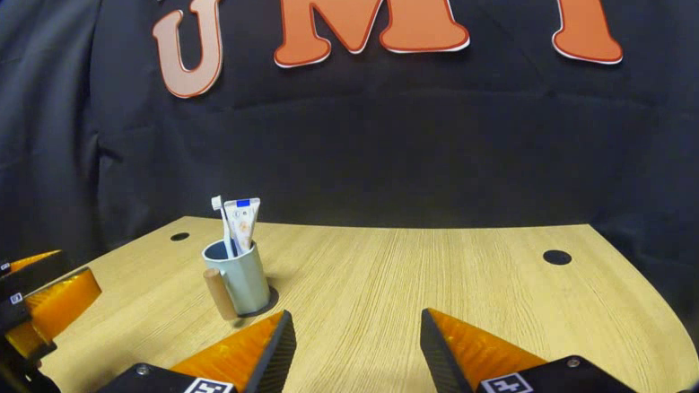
What margin of depth does the point at <462, 57> have over the point at <526, 303>, in meters? Reply in plain English. Answer: Approximately 0.056 metres.
What margin of depth does the point at <440, 142> have over the dark round coaster located at <266, 303>, in meters? Reply in plain English. Answer: Approximately 0.081 metres.
Guess how far the point at <456, 39> is from the lens. Use meters. Reply in plain English. Answer: Approximately 0.357 metres.
Which has the larger distance to the camera, the point at <507, 318> or the point at <401, 92>? Reply in plain English. Answer: Looks like the point at <401, 92>.
